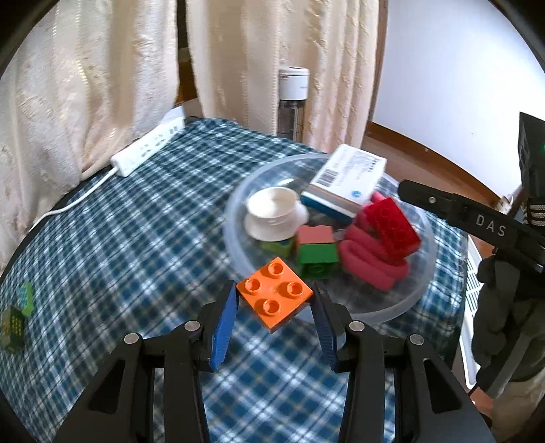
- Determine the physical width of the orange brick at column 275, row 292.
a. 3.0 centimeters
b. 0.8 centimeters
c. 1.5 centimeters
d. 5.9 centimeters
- a
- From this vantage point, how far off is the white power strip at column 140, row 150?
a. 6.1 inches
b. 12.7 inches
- b
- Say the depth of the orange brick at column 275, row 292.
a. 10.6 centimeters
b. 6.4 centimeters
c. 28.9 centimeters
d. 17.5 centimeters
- a
